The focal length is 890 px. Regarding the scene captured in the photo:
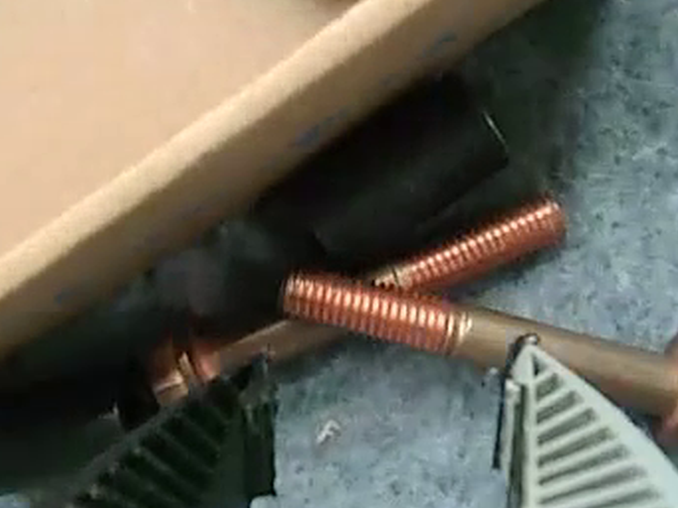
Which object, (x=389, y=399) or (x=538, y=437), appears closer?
(x=538, y=437)

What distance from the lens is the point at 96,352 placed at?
0.540ft

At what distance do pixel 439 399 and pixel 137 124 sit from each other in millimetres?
73

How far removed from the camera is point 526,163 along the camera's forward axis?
0.156 meters

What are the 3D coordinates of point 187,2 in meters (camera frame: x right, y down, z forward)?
(-0.027, -0.045, 0.161)

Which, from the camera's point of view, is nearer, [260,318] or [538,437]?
[538,437]

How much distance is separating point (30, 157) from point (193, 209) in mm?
48

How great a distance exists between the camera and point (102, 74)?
16.2cm

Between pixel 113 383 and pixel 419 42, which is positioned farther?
pixel 113 383

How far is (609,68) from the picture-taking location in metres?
0.155

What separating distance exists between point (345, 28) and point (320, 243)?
4.6cm

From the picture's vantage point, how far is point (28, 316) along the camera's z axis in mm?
135

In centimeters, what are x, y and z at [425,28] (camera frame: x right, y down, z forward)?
(1.1, -3.0, 11.8)

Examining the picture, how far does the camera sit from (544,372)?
119 mm

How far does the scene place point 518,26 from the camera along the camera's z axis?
0.157 meters

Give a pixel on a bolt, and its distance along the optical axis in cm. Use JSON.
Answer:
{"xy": [585, 356], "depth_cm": 14.3}

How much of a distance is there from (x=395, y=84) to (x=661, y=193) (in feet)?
0.167

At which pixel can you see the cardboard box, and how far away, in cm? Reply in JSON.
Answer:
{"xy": [334, 92], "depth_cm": 11.9}

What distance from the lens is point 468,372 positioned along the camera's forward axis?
157 mm
